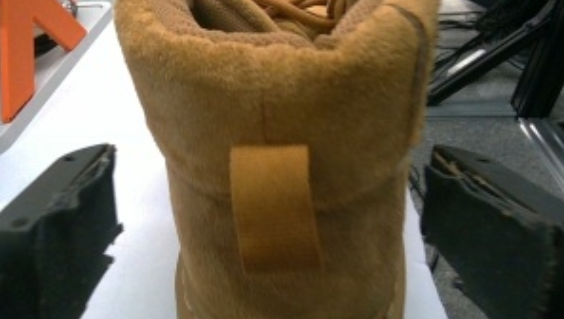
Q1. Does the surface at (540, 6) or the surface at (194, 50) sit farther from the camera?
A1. Farther: the surface at (540, 6)

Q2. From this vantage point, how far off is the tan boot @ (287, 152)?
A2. Approximately 7.6 cm.

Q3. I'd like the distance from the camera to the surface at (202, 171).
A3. 7.8 cm, roughly.

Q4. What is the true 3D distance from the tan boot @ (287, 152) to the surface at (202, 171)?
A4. 1.7 cm

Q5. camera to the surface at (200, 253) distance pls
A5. The camera is 9.7 cm from the surface at (200, 253).

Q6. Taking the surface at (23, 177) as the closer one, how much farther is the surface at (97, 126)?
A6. Estimated 3.8 cm.

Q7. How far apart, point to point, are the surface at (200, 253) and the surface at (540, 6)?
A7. It's about 149.1 cm.

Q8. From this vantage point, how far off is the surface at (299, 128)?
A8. Maybe 8.2 cm.

